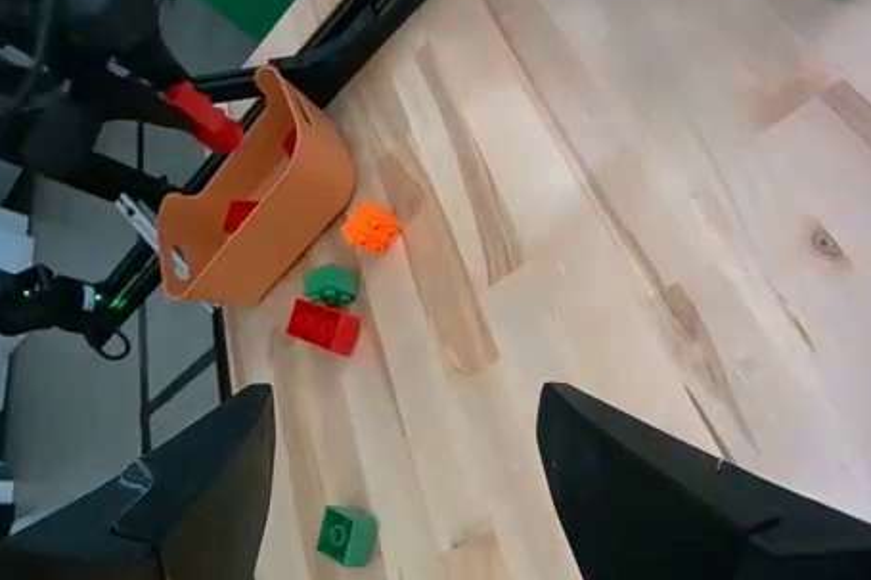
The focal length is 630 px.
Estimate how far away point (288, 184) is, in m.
0.48
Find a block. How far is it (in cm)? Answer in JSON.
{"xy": [324, 326], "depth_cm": 48.5}
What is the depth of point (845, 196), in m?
0.28
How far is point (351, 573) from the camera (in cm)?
43.1
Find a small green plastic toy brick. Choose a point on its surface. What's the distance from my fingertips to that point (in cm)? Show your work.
Where the fingertips would meet: pixel (423, 414), depth ~ 10.9 cm
Small green plastic toy brick: pixel (351, 525), depth ~ 41.7 cm
Ahead = object depth - fingertip depth = 41.7 - 10.9 = 30.8 cm
Right of the fingertips ~ -1.9 cm
Down from the fingertips ~ 12.7 cm
Straight-line distance = sqrt(ahead**2 + right**2 + down**2) = sqrt(30.8**2 + (-1.9)**2 + 12.7**2) = 33.4 cm
